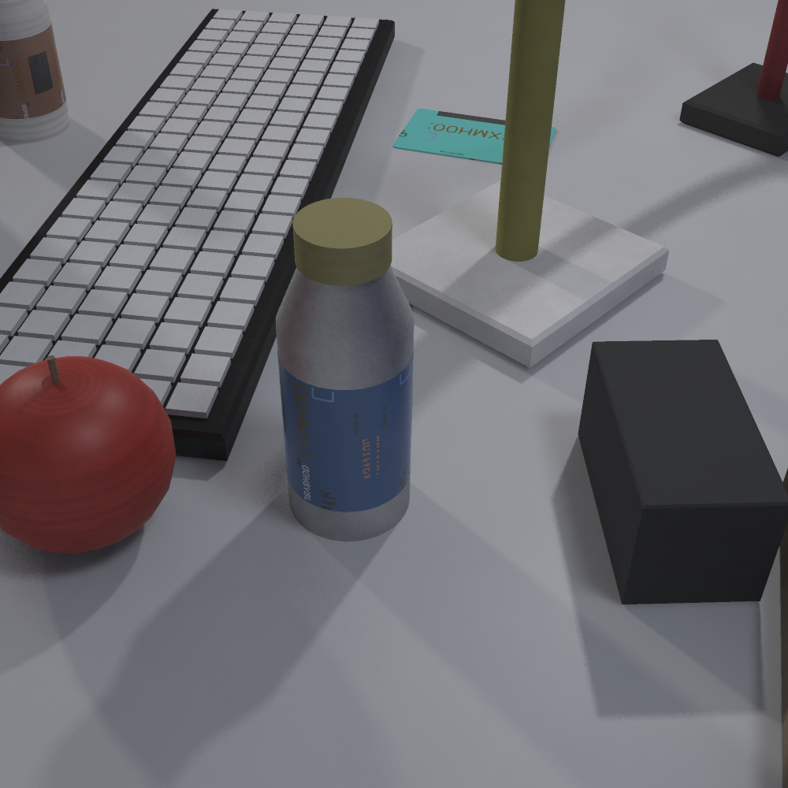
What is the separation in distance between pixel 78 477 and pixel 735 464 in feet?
0.685

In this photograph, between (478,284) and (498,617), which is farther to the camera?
(478,284)

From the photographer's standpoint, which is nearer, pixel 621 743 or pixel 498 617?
pixel 621 743

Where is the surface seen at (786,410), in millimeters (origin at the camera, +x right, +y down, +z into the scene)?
(160, 7, 439)

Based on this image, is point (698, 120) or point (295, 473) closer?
point (295, 473)

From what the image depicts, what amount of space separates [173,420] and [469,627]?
0.458 feet

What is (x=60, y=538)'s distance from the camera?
1.139 feet

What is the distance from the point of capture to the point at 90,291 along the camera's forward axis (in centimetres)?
47.0

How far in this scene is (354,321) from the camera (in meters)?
0.326

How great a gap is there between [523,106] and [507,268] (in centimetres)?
7.6

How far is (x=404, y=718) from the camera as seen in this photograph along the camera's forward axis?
0.325m

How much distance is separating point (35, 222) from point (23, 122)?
0.094 meters

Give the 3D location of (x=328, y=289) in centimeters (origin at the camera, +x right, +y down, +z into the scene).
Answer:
(-2.0, -3.1, 32.3)

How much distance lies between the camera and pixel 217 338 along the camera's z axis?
1.459ft

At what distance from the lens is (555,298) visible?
0.473 meters

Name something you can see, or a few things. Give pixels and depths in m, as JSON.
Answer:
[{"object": "card", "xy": [455, 135], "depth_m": 0.627}, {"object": "bottle", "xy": [346, 373], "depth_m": 0.333}]

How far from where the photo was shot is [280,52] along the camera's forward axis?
0.679 m

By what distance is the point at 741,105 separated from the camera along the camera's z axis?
629 mm
